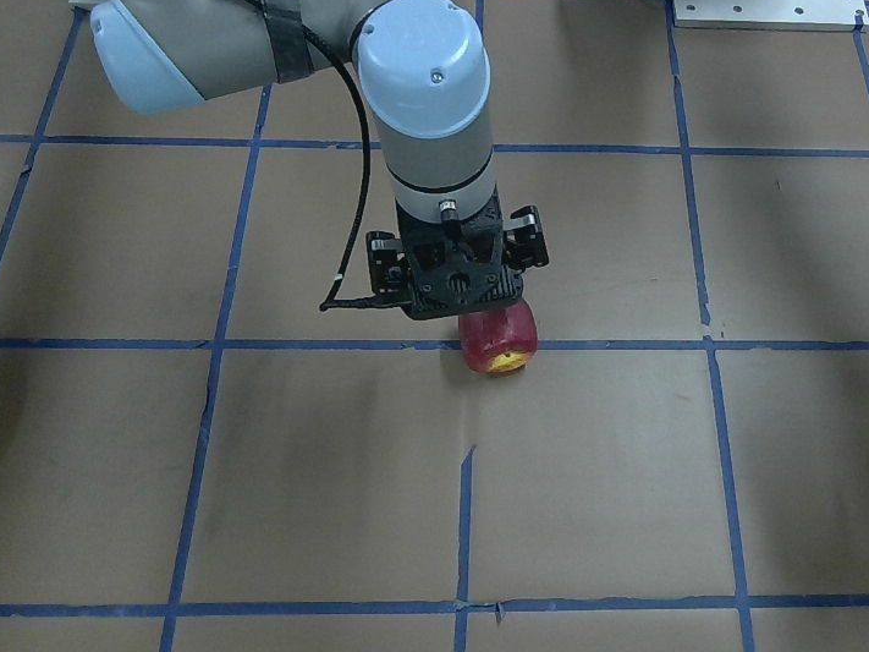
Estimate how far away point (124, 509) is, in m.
0.76
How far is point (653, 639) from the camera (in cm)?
72.7
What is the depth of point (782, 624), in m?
0.74
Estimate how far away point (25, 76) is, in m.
0.99
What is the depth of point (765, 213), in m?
0.95
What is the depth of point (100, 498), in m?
0.77
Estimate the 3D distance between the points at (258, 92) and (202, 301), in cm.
26.7
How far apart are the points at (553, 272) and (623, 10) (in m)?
0.39
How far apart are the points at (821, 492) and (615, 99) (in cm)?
48.5
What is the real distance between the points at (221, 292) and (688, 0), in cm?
65.9
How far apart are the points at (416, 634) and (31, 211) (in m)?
0.59
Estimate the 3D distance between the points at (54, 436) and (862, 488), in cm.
75.7
